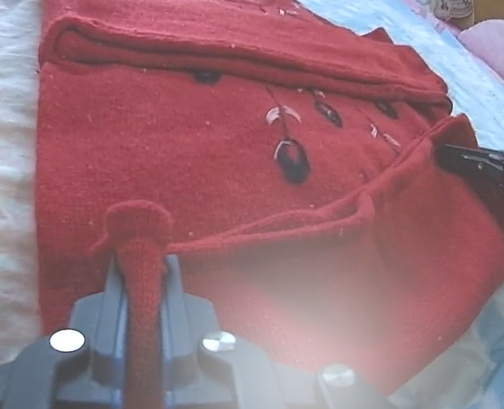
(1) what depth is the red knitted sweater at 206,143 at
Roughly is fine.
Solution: About 18cm.
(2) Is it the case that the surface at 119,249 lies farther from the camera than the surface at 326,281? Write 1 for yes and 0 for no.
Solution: 0
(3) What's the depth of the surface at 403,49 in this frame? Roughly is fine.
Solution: About 40cm.
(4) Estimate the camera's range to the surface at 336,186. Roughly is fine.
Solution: About 20cm.
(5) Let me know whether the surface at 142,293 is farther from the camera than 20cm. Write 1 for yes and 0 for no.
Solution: 0
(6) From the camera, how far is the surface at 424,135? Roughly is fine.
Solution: About 28cm.
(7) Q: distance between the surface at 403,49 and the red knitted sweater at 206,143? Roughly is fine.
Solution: About 33cm.
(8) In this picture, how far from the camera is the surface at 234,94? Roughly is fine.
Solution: About 22cm.
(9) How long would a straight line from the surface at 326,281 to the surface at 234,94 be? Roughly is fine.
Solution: About 12cm.
